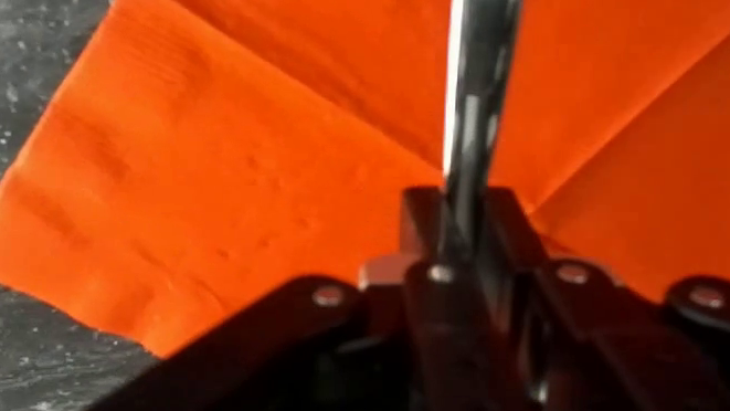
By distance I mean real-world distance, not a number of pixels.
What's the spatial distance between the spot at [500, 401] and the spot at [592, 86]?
5.5in
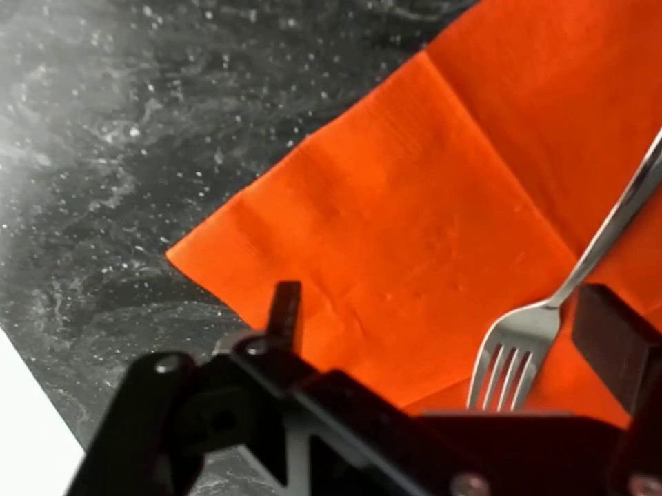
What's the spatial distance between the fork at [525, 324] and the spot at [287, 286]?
4.0in
